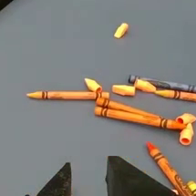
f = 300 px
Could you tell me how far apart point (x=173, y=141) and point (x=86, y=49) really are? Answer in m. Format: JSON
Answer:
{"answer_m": 0.178}
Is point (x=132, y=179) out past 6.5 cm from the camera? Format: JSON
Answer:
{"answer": true}
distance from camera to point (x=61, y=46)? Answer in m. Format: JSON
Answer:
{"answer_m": 0.413}
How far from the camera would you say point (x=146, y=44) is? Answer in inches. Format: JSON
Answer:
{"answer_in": 16.7}
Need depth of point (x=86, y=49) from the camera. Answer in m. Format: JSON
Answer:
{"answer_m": 0.410}
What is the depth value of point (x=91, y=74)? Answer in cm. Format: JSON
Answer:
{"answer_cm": 37.3}
